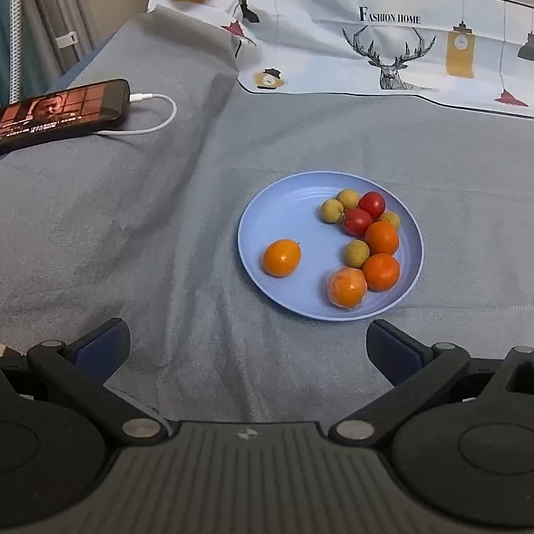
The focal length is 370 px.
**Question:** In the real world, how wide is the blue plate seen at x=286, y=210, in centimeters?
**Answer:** approx. 19.1 cm

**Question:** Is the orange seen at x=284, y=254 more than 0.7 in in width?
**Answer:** yes

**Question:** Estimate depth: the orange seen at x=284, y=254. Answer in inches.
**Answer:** approx. 13.6 in

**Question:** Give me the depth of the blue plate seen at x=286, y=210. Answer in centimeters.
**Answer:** approx. 40.6 cm

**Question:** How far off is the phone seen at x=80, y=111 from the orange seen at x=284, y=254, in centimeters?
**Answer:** approx. 23.5 cm

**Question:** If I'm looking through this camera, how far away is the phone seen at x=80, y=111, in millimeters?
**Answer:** approx. 294 mm

